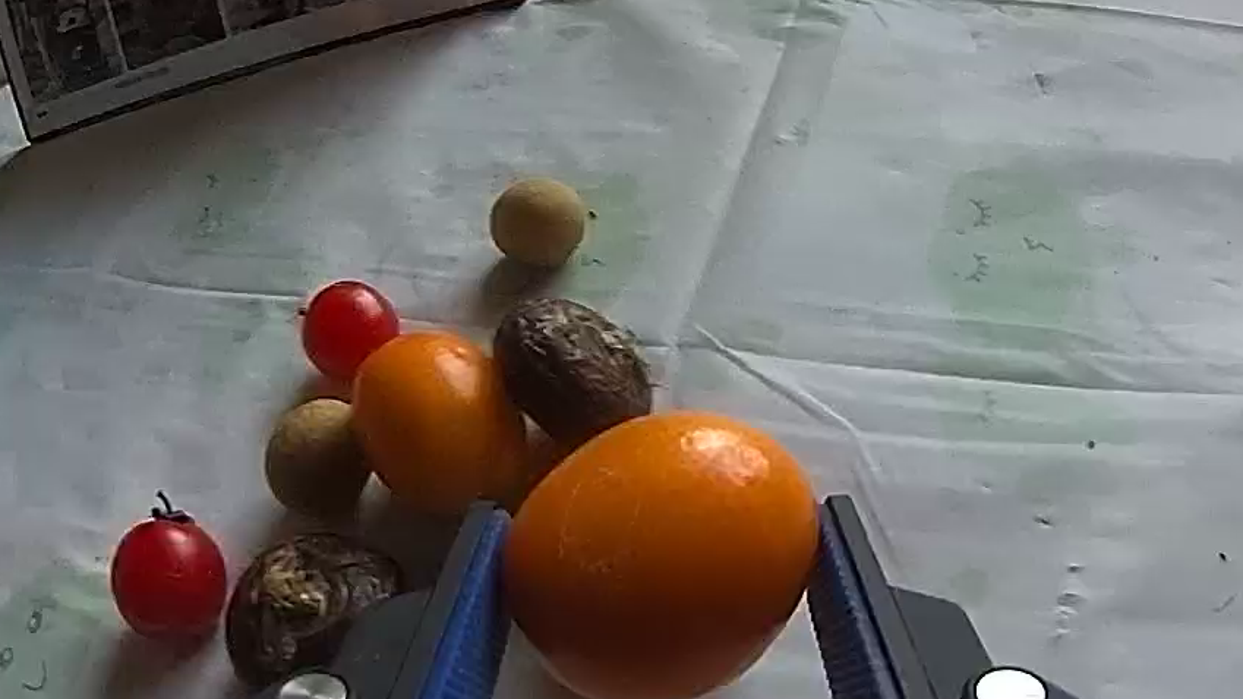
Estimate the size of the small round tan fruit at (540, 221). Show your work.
Real size ~ 2.7 cm
Endpoints: (493, 210), (584, 232)
Apparent size = sqrt((584 - 493)**2 + (232 - 210)**2) = 94 px
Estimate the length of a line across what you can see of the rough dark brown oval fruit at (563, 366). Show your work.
Real size ~ 2.9 cm
Endpoints: (508, 393), (630, 336)
Apparent size = sqrt((630 - 508)**2 + (393 - 336)**2) = 135 px
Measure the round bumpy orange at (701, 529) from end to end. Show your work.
Real size ~ 3.9 cm
Endpoints: (537, 650), (794, 462)
Apparent size = sqrt((794 - 537)**2 + (650 - 462)**2) = 318 px
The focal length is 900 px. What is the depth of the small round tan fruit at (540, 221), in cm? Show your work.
Distance = focal length * real size / apparent size = 900 * 2.7 / 94 = 25.9 cm
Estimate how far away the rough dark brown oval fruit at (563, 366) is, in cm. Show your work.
Distance = focal length * real size / apparent size = 900 * 2.9 / 135 = 19.3 cm
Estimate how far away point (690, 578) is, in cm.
9.9
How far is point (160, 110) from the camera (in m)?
0.39
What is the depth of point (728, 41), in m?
0.33
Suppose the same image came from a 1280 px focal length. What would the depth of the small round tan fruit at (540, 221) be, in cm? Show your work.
Distance = focal length * real size / apparent size = 1280 * 2.7 / 94 = 36.8 cm
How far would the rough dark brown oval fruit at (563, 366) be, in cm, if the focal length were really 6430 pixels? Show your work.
Distance = focal length * real size / apparent size = 6430 * 2.9 / 135 = 138.1 cm
